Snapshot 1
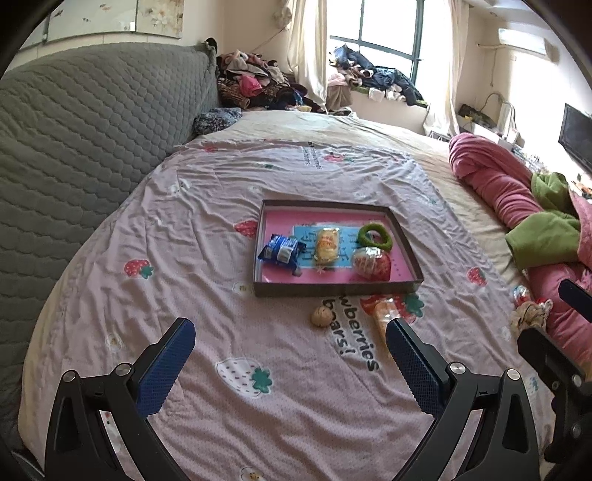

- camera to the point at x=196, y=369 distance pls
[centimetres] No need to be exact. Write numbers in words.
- twenty-six centimetres
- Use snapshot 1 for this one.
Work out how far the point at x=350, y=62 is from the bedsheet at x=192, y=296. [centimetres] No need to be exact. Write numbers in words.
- three hundred eight centimetres
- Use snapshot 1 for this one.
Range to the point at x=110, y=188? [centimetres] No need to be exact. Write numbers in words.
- fifty-one centimetres
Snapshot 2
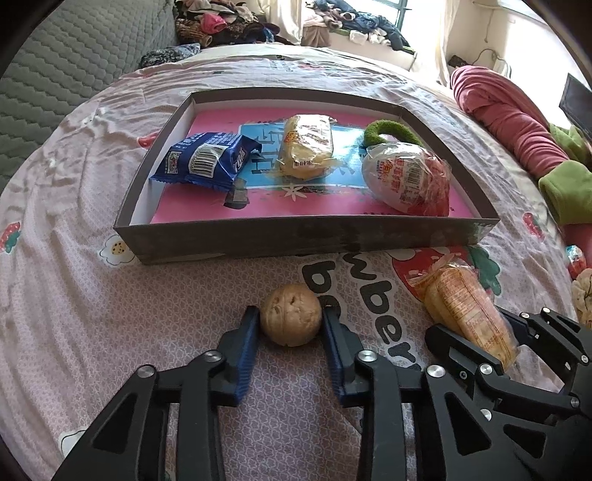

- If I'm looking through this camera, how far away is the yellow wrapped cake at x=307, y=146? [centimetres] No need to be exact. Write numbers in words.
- sixteen centimetres
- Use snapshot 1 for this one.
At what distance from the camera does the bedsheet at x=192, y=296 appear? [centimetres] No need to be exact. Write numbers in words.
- thirty-five centimetres
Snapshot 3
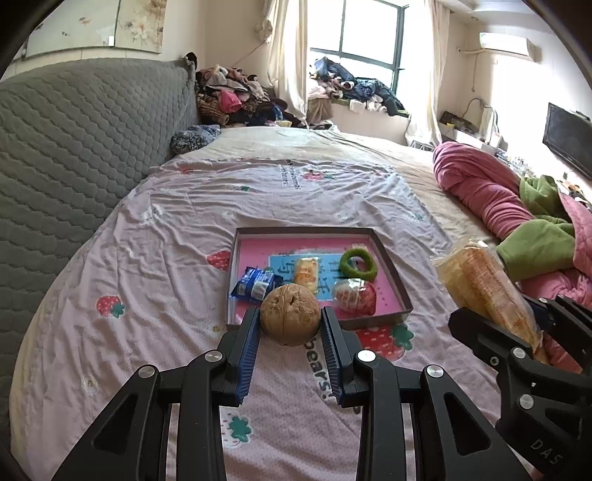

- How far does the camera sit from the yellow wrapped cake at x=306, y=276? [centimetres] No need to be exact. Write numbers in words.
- thirty-eight centimetres
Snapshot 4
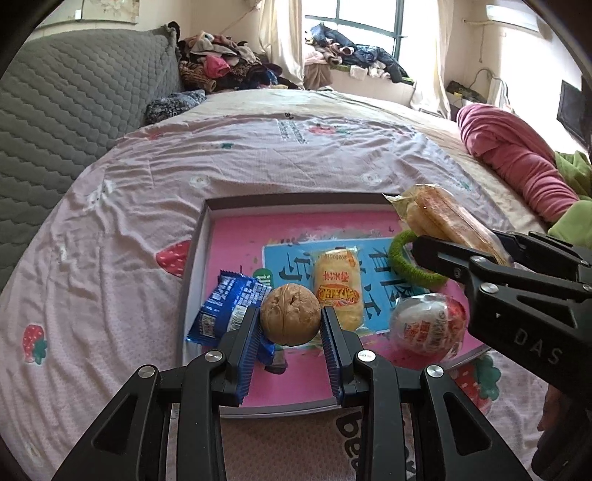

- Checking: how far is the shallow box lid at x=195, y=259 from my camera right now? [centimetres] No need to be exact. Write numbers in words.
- twenty-one centimetres
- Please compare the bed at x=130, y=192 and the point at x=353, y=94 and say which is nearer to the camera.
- the bed at x=130, y=192
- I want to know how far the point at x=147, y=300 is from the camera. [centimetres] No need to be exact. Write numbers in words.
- twenty centimetres
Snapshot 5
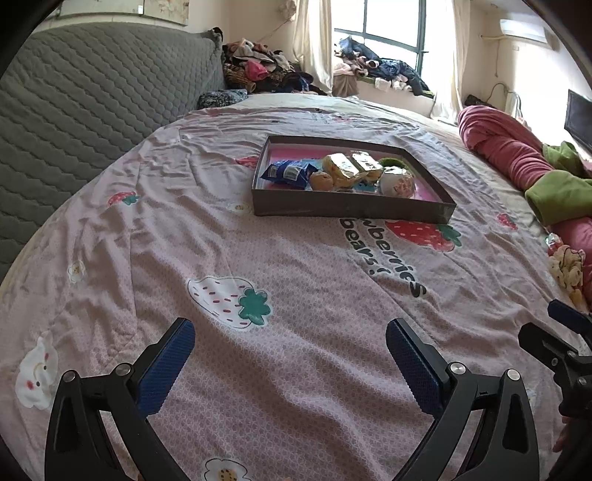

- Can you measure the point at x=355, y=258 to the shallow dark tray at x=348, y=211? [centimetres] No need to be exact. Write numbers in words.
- eight centimetres
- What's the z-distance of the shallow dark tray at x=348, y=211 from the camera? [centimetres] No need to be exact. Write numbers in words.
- twenty-nine centimetres
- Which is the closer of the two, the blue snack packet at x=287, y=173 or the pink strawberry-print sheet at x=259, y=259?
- the pink strawberry-print sheet
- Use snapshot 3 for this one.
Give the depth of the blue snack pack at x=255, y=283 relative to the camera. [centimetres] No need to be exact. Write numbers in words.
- thirty-seven centimetres
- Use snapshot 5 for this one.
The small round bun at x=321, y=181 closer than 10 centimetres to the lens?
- no
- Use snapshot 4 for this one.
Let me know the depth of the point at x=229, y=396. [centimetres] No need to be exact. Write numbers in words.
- six centimetres
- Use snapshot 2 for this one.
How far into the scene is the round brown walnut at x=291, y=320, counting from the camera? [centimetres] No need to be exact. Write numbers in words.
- eleven centimetres
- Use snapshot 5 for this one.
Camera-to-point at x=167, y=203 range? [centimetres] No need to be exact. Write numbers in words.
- twenty-nine centimetres
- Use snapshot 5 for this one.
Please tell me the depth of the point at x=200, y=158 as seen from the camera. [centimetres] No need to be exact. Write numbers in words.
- forty-one centimetres
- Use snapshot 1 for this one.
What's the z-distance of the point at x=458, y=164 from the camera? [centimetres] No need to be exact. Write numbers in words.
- seventy-four centimetres
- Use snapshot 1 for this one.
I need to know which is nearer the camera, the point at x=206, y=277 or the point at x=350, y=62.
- the point at x=206, y=277
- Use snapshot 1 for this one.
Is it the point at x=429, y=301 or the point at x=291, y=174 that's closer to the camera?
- the point at x=429, y=301
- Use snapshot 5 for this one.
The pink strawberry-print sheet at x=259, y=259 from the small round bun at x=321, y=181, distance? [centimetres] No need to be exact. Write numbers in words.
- fifteen centimetres
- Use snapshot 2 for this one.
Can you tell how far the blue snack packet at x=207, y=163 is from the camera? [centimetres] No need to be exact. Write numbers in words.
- fourteen centimetres
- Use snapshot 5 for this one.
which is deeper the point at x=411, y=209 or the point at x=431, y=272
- the point at x=411, y=209
